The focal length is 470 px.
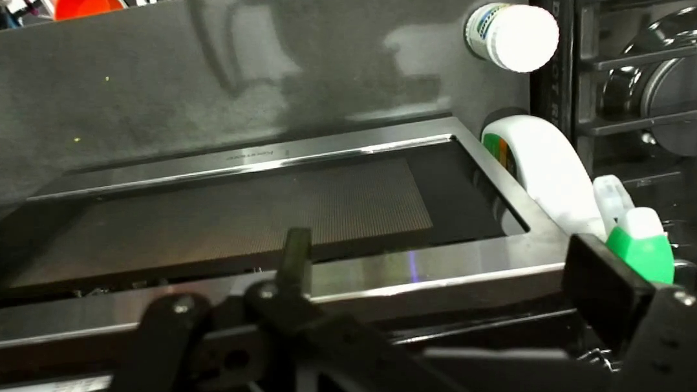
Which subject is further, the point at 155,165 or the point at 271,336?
the point at 155,165

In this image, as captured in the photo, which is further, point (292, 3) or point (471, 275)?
point (292, 3)

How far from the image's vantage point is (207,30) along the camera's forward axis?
0.49 meters

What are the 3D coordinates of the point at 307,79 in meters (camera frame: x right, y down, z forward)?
(-0.044, -0.126, 0.512)

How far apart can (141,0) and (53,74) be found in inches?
6.04

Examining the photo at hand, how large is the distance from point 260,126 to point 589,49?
0.34 meters

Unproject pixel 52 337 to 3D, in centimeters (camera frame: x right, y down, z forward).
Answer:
(-15.4, 7.4, 24.9)

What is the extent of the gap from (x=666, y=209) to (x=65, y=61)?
2.231 feet

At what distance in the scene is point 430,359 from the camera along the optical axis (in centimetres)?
9.2

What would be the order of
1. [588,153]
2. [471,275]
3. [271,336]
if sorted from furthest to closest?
[588,153], [471,275], [271,336]

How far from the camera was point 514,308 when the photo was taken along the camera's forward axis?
24.6cm

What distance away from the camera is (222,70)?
50.7 cm

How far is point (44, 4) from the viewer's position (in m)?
0.59

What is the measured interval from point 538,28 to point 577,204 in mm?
146

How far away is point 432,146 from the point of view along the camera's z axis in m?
0.45

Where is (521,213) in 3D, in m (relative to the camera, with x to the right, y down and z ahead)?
(0.107, 0.011, 0.291)

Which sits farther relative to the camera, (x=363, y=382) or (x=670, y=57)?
(x=670, y=57)

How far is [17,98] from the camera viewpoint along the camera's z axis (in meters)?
0.52

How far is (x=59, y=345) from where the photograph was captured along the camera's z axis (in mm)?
250

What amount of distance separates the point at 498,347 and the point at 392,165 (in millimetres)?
203

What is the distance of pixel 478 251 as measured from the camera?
0.848 feet

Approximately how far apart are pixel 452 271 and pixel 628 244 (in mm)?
127

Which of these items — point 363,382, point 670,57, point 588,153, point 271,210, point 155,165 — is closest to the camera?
point 363,382
